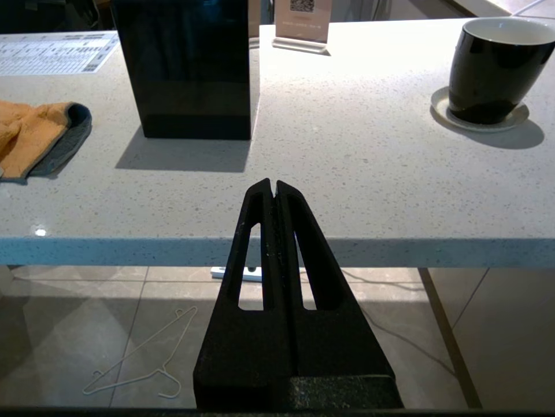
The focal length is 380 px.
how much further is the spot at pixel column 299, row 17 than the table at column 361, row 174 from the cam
The spot at pixel column 299, row 17 is farther by 0.271 metres.
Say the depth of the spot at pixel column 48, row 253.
It's about 0.345 metres away.
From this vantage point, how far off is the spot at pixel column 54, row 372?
Somewhere near 1.139 metres.
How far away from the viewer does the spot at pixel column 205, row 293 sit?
It's 1.371 metres away.
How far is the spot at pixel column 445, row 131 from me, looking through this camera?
The spot at pixel column 445, row 131 sits about 0.482 metres away.
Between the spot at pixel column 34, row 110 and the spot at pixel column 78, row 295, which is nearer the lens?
Going with the spot at pixel column 34, row 110.
